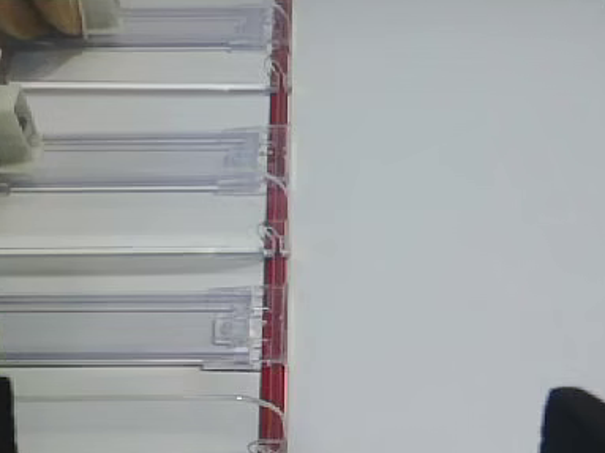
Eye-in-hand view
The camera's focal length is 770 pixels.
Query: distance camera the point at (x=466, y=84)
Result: around 435 millimeters
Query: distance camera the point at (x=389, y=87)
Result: around 434 millimeters
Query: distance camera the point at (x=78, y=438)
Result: around 300 millimeters
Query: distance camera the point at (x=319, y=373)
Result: around 319 millimeters
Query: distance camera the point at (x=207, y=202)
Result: around 380 millimeters
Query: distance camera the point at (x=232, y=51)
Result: around 455 millimeters
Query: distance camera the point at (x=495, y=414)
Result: around 306 millimeters
